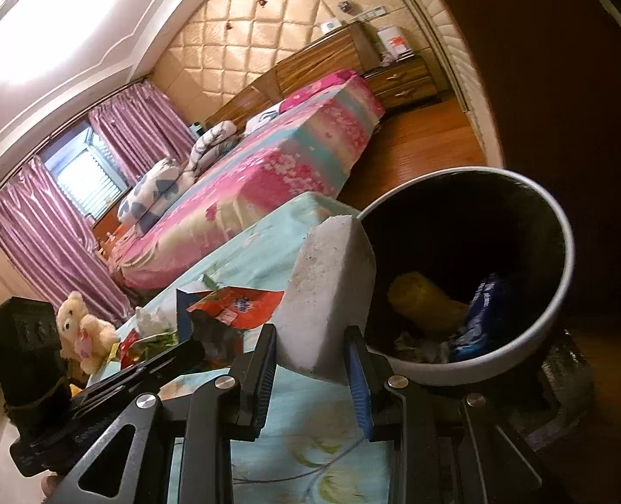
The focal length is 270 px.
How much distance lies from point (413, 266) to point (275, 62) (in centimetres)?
272.6

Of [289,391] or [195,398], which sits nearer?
[195,398]

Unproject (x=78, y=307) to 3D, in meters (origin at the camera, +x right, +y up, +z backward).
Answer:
(-0.630, -0.141, -0.518)

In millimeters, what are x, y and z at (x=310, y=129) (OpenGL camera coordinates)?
(1, 542, -1107)

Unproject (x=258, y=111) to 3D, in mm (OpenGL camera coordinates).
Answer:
(-529, 1459, -2483)

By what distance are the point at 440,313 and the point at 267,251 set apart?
24.1cm

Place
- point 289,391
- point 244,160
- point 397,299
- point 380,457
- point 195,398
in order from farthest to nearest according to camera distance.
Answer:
1. point 244,160
2. point 397,299
3. point 289,391
4. point 380,457
5. point 195,398

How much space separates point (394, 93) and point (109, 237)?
2.950 m

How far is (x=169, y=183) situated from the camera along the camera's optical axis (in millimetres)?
1687

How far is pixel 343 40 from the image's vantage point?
1729 mm

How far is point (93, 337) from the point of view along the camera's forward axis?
52.8 centimetres

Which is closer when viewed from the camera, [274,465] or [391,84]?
[274,465]

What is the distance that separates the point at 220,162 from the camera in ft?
5.848

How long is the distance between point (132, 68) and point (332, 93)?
259.4 centimetres

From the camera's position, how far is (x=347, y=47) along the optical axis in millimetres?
1754

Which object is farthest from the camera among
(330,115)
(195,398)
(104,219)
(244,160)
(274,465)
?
(104,219)

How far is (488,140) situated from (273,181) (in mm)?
770

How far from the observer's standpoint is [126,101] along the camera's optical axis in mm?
2287

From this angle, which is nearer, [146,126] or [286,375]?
[286,375]

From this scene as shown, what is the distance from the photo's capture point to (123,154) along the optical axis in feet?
7.535

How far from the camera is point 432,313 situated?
0.780 feet

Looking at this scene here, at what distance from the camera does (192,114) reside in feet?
9.512

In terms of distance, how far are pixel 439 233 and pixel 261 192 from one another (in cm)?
66.7
